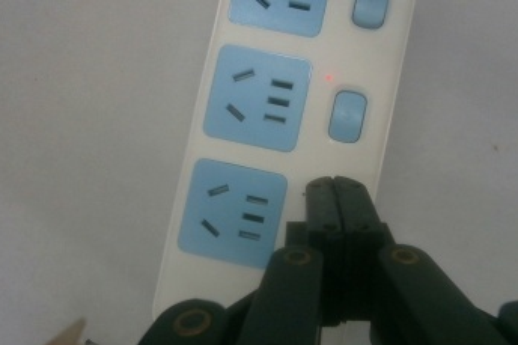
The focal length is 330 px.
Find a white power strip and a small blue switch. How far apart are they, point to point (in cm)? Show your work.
White power strip: at (294, 113), depth: about 11.6 cm
Small blue switch: at (350, 107), depth: about 11.6 cm
Gap in the image plane: about 2.0 cm
Depth gap = 11.6 - 11.6 = 0.0 cm
Distance = sqrt(gap in the image plane^2 + depth gap^2) = sqrt(2.0^2 + 0.0^2) = 2.0 cm
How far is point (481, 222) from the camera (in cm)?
14.4
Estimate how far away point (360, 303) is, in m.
0.080
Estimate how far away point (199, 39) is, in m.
0.148
